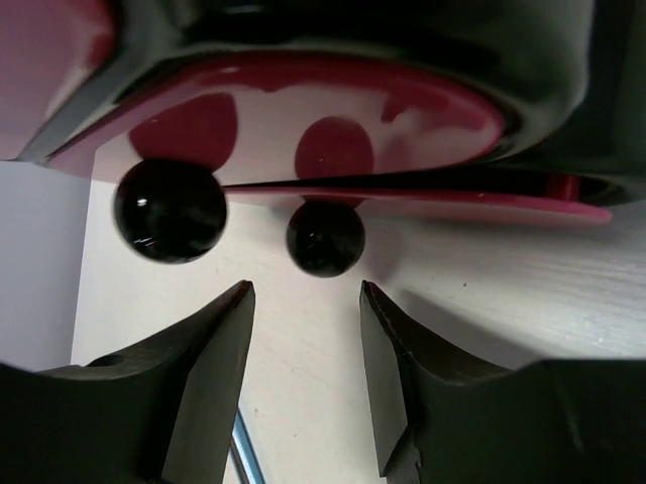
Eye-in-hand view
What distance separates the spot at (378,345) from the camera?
10.5 cm
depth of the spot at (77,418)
4.8 cm
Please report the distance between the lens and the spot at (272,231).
23.7 cm
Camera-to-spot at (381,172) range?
8.9 cm
